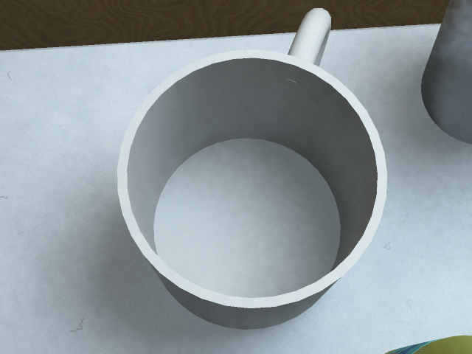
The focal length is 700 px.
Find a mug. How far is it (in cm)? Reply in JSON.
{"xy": [253, 181], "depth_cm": 29.7}
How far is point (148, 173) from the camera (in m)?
0.26
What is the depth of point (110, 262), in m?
0.29
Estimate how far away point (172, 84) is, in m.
0.23
